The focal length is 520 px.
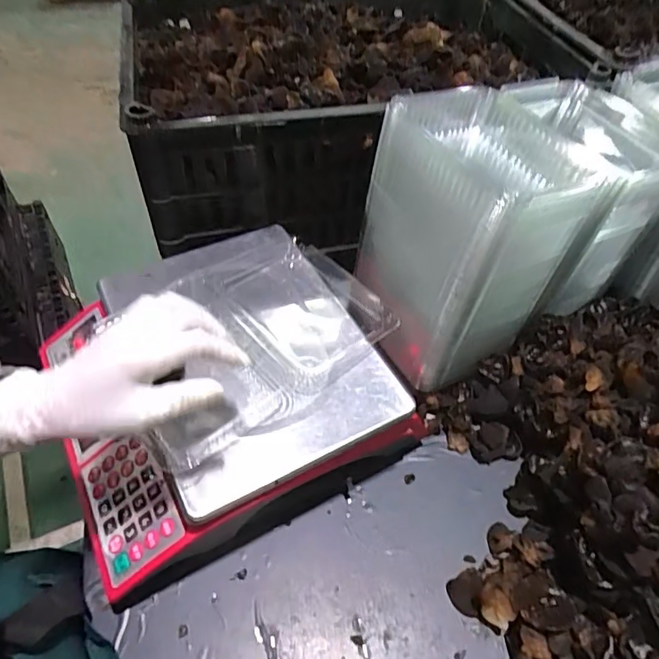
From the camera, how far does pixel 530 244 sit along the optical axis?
43.3 cm

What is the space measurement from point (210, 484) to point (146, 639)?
0.153m

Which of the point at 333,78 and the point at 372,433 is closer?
the point at 372,433

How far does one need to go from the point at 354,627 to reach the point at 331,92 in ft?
1.799

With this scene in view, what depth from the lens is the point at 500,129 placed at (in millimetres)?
531

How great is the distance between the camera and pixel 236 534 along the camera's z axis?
495mm

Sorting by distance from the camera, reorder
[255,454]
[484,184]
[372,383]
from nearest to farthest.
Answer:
[255,454] → [372,383] → [484,184]

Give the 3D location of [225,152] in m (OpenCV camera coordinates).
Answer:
(-0.111, -0.189, 0.553)

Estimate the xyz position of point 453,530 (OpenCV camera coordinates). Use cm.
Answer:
(12.3, 19.9, 51.2)

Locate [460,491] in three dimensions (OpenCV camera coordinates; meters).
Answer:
(0.136, 0.168, 0.537)

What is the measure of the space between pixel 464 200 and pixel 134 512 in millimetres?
450

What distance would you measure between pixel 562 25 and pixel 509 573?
67.4 centimetres

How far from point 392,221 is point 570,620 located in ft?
1.316

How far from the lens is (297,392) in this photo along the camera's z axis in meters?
0.478

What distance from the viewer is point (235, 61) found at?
60.7 centimetres

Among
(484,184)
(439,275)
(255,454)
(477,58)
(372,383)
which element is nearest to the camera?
(255,454)

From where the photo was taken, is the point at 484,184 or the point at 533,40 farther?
the point at 533,40

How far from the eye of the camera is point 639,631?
38.9cm

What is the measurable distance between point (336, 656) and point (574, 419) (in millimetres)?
302

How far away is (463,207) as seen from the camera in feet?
1.852

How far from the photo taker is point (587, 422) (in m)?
0.482

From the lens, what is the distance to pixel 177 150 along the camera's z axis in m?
0.545

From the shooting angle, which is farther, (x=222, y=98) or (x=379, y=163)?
(x=222, y=98)
